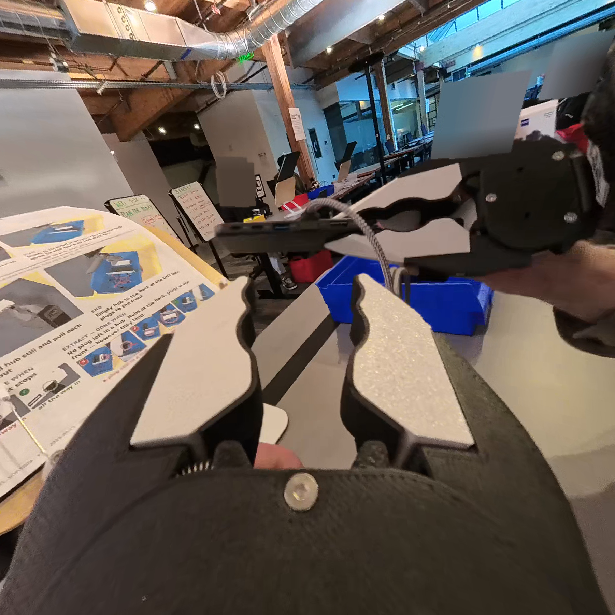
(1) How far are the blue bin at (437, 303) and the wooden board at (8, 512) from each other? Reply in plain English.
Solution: About 51.3 cm.
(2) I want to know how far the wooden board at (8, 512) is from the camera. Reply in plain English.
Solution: I'd say 20.5 cm.
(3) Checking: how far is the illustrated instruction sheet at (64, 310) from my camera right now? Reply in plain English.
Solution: I'd say 29.8 cm.
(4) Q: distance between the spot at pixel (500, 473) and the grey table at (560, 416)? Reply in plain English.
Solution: About 35.4 cm apart.
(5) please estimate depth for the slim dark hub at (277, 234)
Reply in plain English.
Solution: 21.2 cm, roughly.
